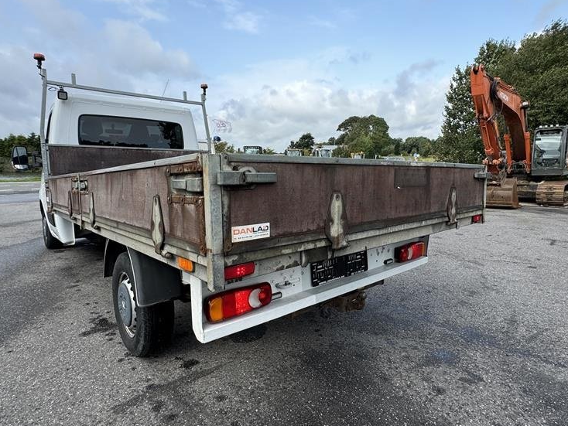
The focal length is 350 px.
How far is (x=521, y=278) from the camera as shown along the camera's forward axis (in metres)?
4.61

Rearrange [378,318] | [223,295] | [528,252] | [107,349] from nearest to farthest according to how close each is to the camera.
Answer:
[223,295] → [107,349] → [378,318] → [528,252]

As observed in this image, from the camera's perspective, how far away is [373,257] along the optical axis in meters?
2.82

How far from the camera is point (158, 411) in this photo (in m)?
2.20

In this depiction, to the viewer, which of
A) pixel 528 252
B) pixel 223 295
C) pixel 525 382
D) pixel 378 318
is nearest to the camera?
pixel 223 295

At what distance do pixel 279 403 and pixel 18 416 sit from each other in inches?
62.6

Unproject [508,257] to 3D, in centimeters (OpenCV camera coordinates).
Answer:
(371, 74, 565)

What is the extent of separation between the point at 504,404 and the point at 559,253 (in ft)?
16.1

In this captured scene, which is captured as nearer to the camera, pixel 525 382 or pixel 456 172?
pixel 525 382

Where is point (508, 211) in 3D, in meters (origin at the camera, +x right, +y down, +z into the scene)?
(7.46, -0.05, 11.35)

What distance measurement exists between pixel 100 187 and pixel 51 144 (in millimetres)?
2741

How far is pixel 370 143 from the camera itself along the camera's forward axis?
70454 millimetres

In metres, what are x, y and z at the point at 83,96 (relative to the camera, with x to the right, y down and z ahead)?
(-2.92, -1.71, 5.22)

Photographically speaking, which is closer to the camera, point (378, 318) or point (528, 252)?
point (378, 318)

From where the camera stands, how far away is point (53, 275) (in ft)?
16.5

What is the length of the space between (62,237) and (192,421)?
3397 mm

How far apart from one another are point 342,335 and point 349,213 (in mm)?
1437

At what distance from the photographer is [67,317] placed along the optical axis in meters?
3.64

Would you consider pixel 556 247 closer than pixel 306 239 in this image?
No

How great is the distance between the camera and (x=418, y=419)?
82.4 inches

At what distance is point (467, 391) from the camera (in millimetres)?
2337

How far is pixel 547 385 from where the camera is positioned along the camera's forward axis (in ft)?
7.83

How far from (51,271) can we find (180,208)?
458 centimetres
